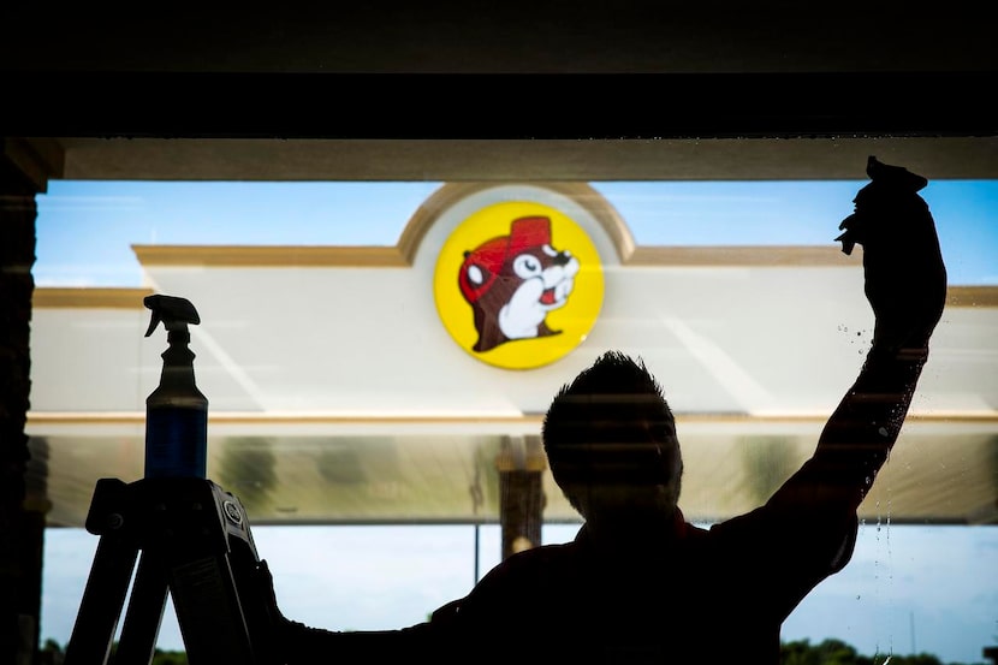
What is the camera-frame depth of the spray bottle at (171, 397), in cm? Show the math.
Opposite edges: (176, 296), (175, 478)
Actual span across the line of sight ~ 29.1 cm
Apparent span = sqrt((176 - 175)**2 + (478 - 296)**2) = 182 px
Focal length ~ 940 px
Depth = focal length * actual span / apparent span = 940 * 29.1 / 182 = 150.3 cm
